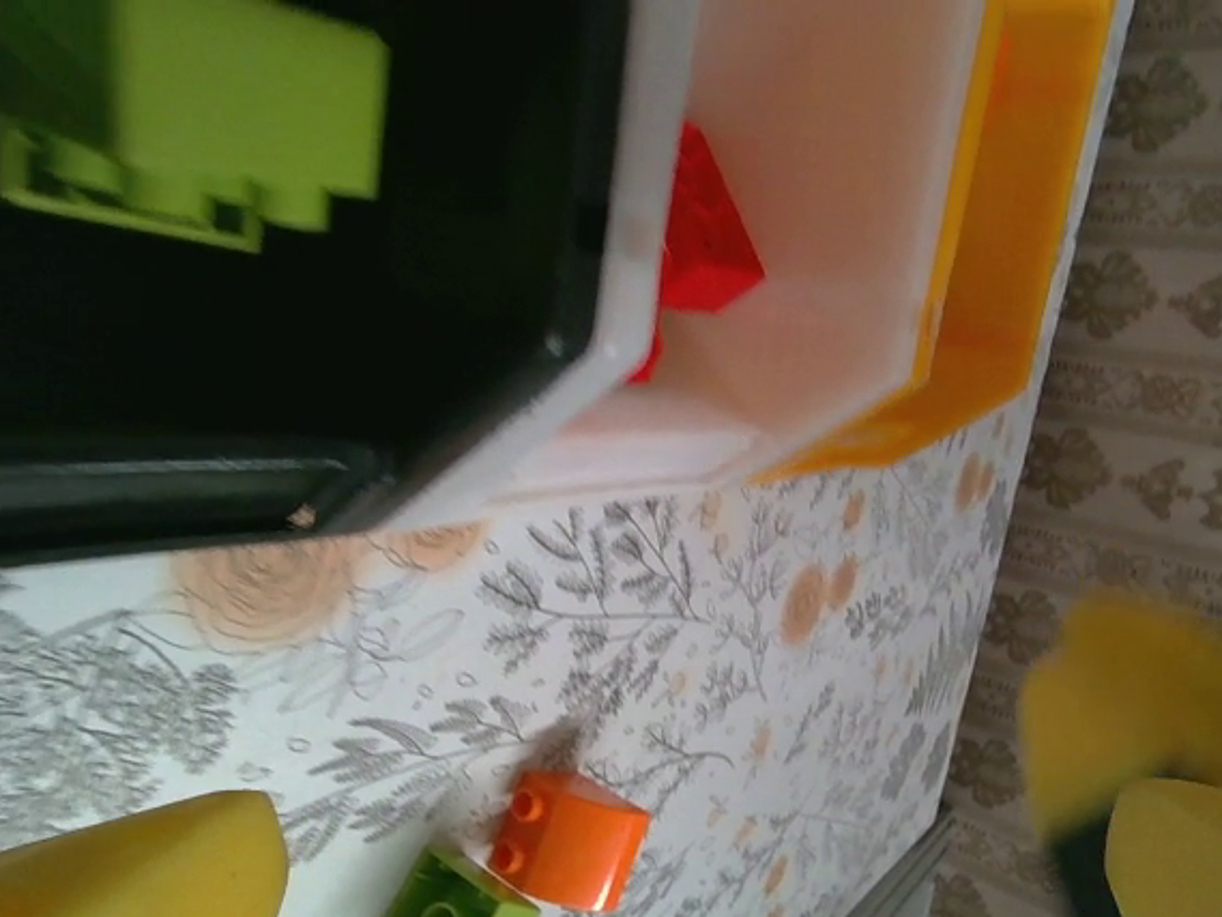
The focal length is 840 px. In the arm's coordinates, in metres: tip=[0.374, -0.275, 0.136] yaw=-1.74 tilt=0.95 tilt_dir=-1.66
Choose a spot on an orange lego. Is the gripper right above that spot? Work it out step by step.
Orange lego: at (570, 838)
Spot straight below the gripper: (188, 571)
Offset right in the picture ≈ 0.074 m
Offset up in the picture ≈ -0.112 m
Picture right, in the arm's axes = (cos(yaw), sin(yaw)) = (cos(-1.74), sin(-1.74)) = (-0.168, -0.986)
Picture up, in the arm's axes = (-sin(yaw), cos(yaw)) = (0.986, -0.168)
Move = offset right × picture right + offset up × picture up = 0.074 × (-0.168, -0.986) + (-0.112) × (0.986, -0.168) = (-0.123, -0.054) m
Target = tip + move = (0.374, -0.275) + (-0.123, -0.054) = (0.251, -0.329) m
Length of the move = √((-0.123)² + (-0.054)²) = 0.134 m
Lined up (within 0.02 m)? 0.134 ≥ 0.02, so no
